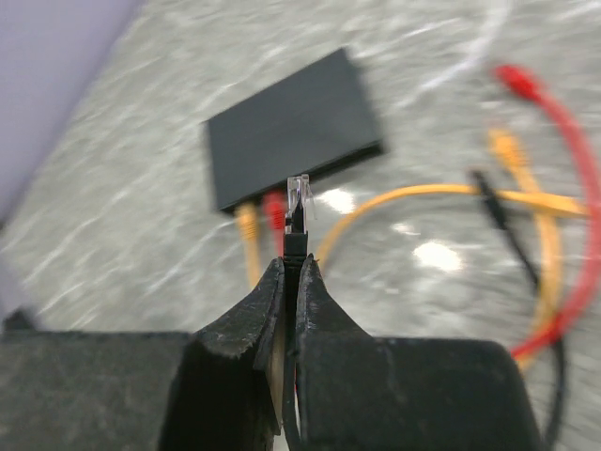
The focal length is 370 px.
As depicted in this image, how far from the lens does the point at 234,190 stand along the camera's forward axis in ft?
1.071

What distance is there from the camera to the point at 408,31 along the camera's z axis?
32.3 cm

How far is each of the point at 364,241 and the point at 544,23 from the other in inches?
8.34

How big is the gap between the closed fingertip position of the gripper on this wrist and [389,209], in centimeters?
15.8

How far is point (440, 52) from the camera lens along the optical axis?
305mm

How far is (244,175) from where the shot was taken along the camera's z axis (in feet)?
1.070

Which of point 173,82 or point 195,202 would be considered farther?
point 173,82

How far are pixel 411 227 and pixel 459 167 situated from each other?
57mm

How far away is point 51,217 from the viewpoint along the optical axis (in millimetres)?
483

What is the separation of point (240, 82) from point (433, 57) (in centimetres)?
19.9

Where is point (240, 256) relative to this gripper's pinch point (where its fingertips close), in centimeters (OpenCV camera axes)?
(-5.5, 1.1, 18.7)

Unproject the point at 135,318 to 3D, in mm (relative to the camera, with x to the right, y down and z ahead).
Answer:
(-174, 96, 373)

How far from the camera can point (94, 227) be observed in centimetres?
43.8

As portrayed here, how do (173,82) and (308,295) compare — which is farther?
(173,82)

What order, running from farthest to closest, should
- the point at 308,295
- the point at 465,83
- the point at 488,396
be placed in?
the point at 465,83, the point at 308,295, the point at 488,396

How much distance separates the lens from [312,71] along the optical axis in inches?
12.78

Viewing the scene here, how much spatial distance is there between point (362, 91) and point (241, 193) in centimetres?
13.2

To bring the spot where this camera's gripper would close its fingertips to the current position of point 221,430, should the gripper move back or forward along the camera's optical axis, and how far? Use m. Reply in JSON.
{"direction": "back", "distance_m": 0.103}

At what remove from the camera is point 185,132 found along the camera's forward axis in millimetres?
414

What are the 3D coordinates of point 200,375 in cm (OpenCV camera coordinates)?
(-1.1, 1.6, 3.8)

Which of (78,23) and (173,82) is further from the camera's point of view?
(78,23)

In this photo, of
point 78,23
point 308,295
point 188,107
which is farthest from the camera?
point 78,23

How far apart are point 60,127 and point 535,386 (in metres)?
0.656

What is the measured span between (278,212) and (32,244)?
38.5 centimetres

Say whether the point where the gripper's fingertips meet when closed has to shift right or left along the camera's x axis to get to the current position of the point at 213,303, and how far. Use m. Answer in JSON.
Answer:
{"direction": "left", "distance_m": 0.080}

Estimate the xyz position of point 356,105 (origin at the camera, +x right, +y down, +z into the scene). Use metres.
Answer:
(0.039, -0.095, 0.297)

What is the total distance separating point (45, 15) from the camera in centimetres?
48.9
